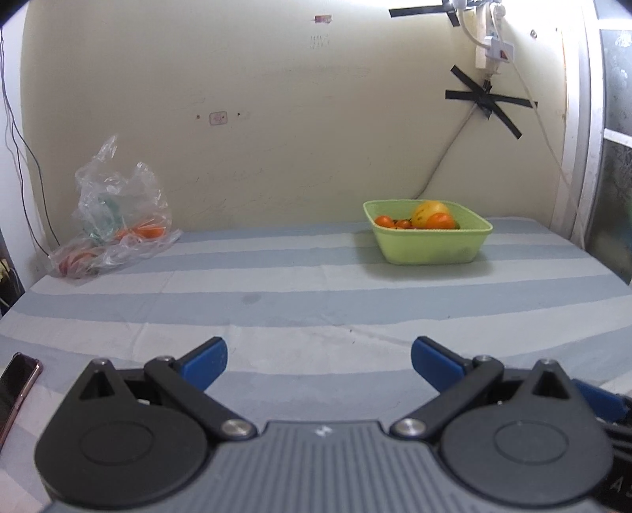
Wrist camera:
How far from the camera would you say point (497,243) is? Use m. It's about 0.440 m away.
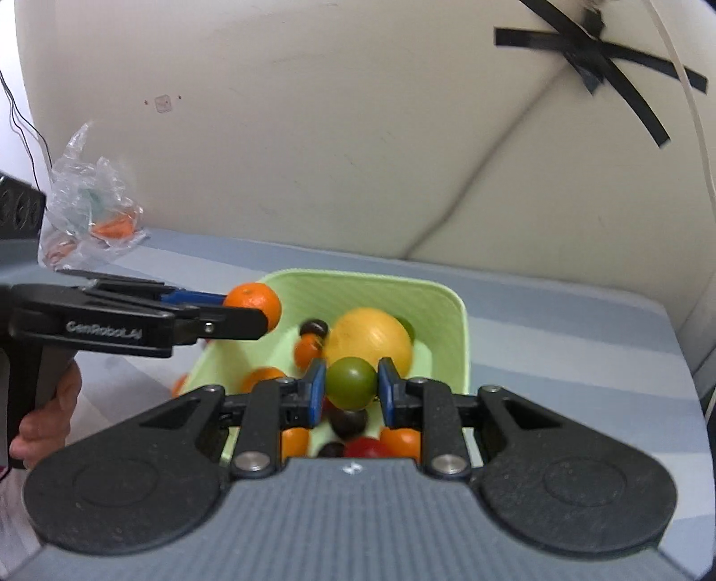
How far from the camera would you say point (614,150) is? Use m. It's about 0.213 m away.
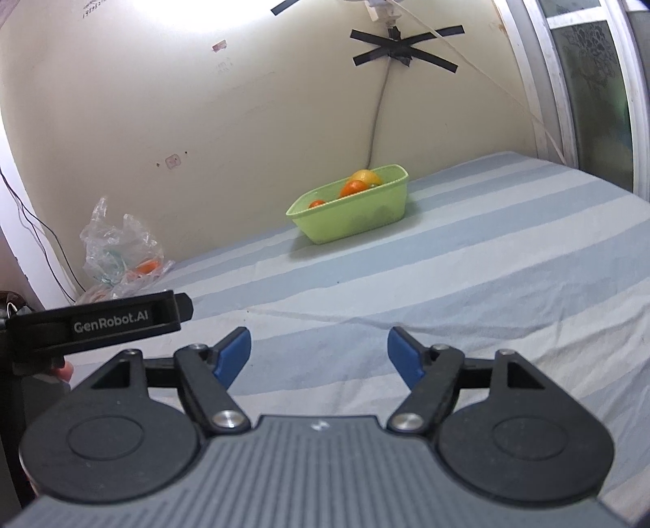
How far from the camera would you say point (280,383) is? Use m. It's about 0.229 m away.
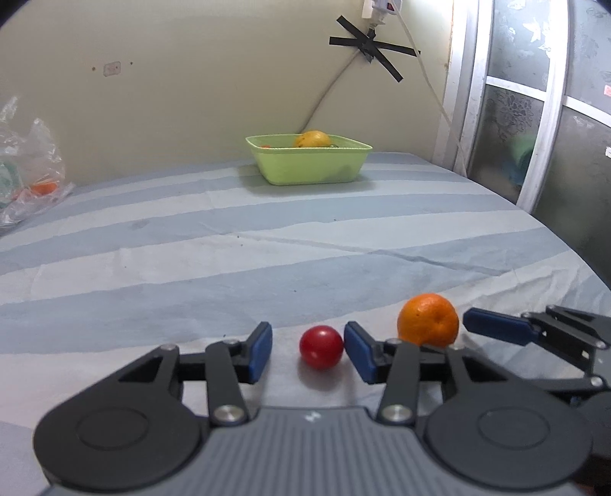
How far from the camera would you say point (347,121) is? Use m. It's about 0.565 m away.
